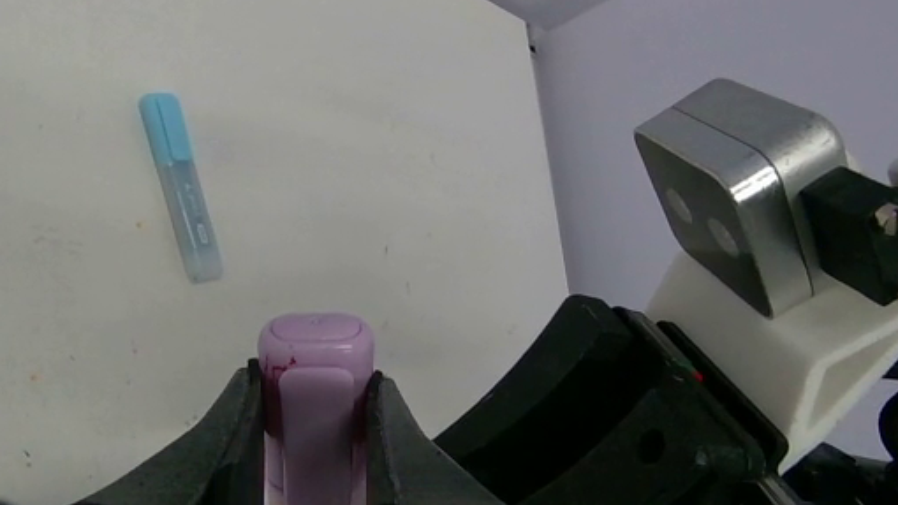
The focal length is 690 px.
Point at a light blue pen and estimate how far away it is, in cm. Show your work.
Pixel: (161, 109)
Endpoints: (156, 93), (206, 280)
Span in the image = sqrt((206 - 156)^2 + (280 - 93)^2) = 194 px
Actual span: about 11.7 cm
Distance from the camera = focal length * actual span / span in the image = 690 * 11.7 / 194 = 41.6 cm
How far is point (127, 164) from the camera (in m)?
0.412
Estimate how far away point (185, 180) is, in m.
0.422
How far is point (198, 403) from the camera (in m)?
0.418
